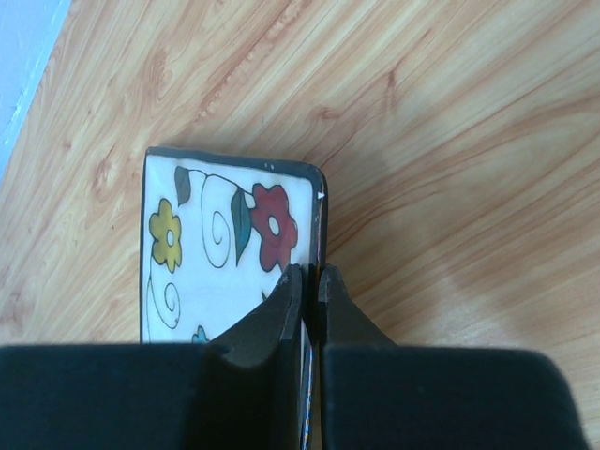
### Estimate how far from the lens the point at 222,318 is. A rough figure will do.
9 inches

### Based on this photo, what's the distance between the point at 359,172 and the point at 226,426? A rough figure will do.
6 inches

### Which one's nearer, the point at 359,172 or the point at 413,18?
the point at 413,18

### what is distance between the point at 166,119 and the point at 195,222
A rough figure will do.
4 inches

